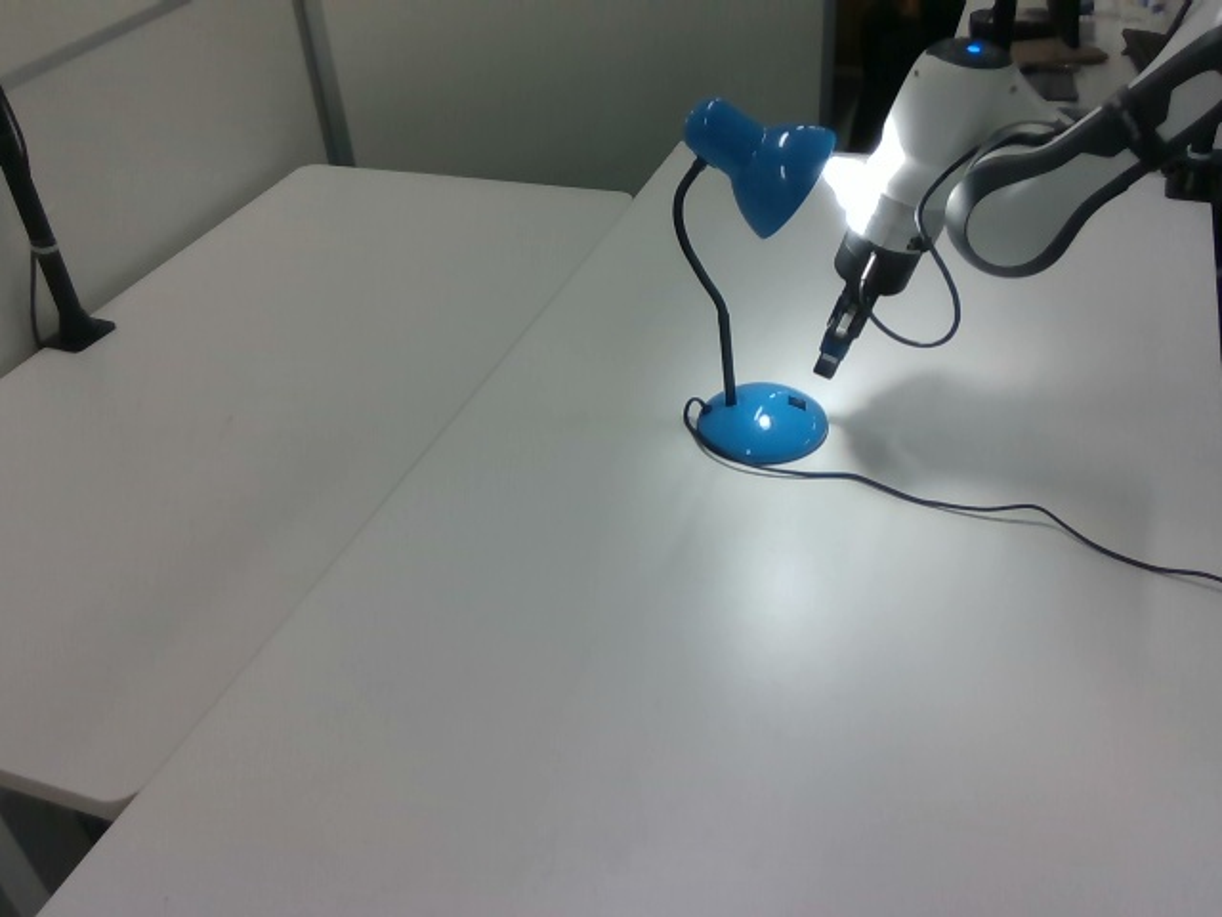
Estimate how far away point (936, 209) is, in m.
1.035
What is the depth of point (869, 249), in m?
1.077
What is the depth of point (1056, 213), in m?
0.903
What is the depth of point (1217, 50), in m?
0.822
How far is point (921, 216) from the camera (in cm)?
103.5
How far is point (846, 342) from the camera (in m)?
1.115
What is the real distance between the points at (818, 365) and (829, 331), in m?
0.097
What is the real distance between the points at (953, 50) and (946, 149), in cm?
8.0
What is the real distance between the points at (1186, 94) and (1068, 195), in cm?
10.4
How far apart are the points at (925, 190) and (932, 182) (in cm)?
0.9
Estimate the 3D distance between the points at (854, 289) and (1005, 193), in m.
0.216
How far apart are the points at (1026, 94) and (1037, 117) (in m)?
0.021
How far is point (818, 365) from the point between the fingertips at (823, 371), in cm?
1.3
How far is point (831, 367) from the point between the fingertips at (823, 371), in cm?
2.4
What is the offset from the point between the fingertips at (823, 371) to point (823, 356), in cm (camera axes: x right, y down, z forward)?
-0.5, -1.4, -2.8
